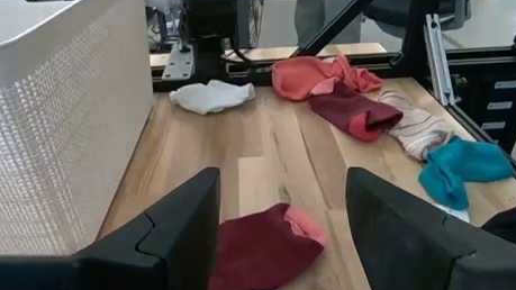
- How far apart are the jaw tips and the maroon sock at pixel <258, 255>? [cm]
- 24.0cm
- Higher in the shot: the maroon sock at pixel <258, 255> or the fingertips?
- the fingertips
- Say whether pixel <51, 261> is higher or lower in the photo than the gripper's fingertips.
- lower
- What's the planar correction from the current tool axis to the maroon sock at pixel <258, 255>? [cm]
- left by 0.7cm; down by 16.9cm
